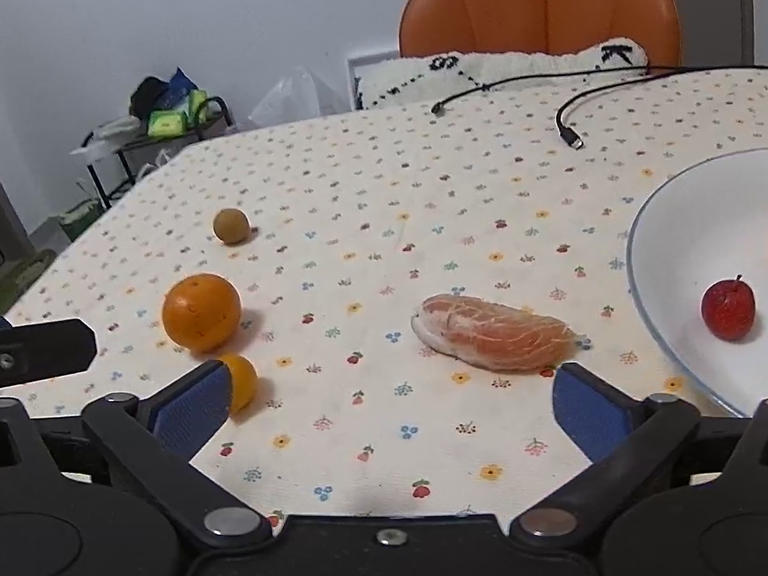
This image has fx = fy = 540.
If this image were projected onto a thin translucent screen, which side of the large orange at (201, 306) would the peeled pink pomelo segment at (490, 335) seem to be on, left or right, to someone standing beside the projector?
Right
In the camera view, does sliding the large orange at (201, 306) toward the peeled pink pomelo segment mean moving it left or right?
Right
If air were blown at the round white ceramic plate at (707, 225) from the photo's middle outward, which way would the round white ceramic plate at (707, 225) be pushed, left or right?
Right
